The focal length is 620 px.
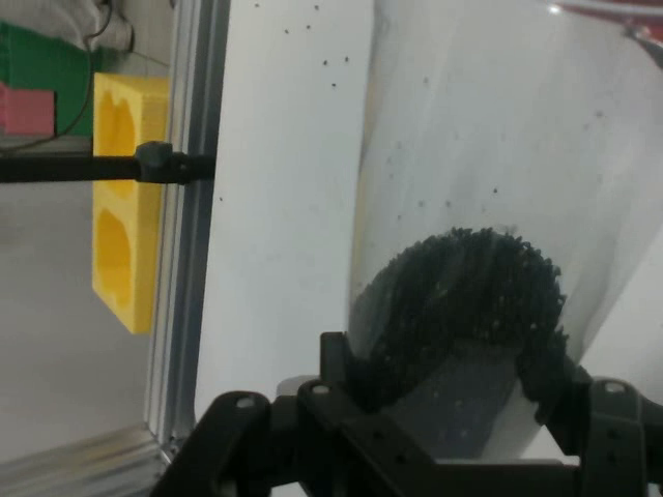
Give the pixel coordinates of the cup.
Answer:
(487, 187)

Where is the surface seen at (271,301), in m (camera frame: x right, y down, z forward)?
(-0.048, 0.043, 0.509)

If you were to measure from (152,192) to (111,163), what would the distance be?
0.192 meters

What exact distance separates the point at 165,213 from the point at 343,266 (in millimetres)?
389

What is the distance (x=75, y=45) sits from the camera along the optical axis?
2055 mm

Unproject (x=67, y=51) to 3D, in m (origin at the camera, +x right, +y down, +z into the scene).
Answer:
(-0.915, -0.688, 2.199)

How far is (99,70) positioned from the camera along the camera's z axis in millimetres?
2338

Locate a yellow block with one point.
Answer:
[124, 197]

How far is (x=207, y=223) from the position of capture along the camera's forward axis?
74.5 cm

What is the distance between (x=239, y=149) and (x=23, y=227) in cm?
133.8

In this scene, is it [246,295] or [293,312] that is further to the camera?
[246,295]

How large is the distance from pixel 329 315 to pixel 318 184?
9.4cm

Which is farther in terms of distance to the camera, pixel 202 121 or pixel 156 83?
pixel 156 83

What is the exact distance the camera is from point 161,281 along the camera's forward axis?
77.8 cm

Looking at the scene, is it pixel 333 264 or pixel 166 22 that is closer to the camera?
pixel 333 264

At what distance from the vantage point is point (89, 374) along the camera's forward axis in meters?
1.073

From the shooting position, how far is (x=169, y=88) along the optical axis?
2.358 feet

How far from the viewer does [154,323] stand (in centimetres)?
80.2

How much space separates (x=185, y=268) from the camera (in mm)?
754
